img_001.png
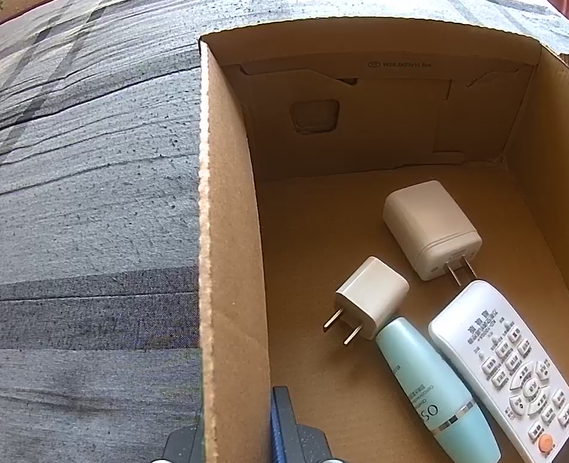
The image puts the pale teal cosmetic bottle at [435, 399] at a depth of 14.5 cm.
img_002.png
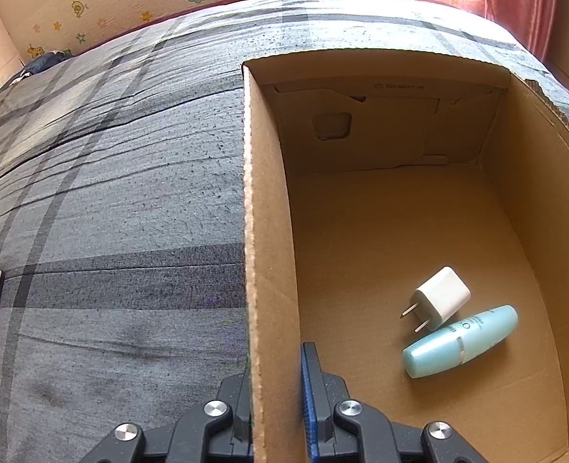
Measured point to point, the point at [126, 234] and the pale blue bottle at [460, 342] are 28.1 cm apart.
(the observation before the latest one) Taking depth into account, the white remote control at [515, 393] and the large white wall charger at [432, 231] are 9.6 cm apart.
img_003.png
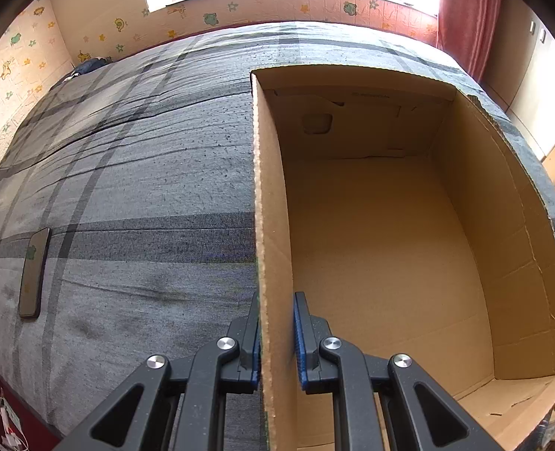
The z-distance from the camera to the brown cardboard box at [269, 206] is 10.4 cm.
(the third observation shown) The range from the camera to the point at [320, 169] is 24.3 cm.
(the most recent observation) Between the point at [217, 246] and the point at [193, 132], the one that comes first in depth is the point at [217, 246].
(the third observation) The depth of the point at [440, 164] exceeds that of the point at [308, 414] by 9.3 cm.
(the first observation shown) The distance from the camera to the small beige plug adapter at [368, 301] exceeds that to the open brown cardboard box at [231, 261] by 6.7 cm.
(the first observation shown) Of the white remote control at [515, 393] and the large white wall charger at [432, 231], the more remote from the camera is the large white wall charger.
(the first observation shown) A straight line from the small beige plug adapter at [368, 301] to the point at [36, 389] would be 20.2 cm long.
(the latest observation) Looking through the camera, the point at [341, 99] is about 18.8 cm away.
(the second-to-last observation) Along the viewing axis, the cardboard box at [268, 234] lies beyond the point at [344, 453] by 4.9 cm.
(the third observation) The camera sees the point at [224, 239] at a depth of 21.0 cm.
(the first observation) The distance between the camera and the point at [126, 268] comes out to 22.3 cm.
